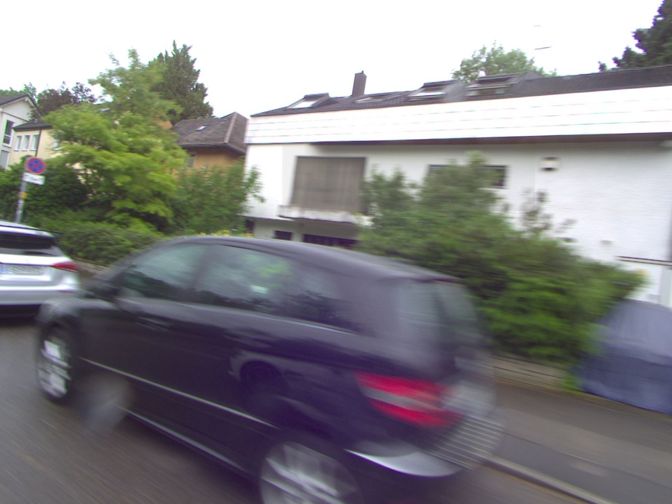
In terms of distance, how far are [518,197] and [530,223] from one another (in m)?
1.84

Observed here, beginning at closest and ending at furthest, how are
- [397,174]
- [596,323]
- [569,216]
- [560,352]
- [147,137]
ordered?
[560,352] < [596,323] < [397,174] < [569,216] < [147,137]

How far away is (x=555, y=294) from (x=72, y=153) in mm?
14438

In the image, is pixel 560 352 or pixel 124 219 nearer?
pixel 560 352

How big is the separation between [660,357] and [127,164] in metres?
14.5

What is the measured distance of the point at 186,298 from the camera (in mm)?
2833

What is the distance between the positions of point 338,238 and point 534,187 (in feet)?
21.1

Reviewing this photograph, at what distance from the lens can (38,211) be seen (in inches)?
585

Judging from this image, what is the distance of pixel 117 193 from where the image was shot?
16.7 metres

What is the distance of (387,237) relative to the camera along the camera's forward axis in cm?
813

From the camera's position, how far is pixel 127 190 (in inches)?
564

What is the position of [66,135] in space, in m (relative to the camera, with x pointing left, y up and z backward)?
(9.83, 4.10, -15.41)

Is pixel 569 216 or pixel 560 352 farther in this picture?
pixel 569 216

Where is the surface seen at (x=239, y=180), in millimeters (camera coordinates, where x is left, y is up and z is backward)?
(3119, 2219, -13568)

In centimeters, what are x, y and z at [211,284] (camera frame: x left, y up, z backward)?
(86, -22, -286)

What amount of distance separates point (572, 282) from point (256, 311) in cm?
427

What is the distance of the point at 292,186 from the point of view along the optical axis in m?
15.3

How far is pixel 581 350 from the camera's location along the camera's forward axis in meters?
5.87

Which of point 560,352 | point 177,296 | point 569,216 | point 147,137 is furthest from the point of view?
point 147,137

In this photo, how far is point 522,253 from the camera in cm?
632

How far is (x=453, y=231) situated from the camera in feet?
22.8

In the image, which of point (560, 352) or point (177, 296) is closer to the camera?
point (177, 296)

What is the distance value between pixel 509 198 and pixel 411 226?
5.42 meters
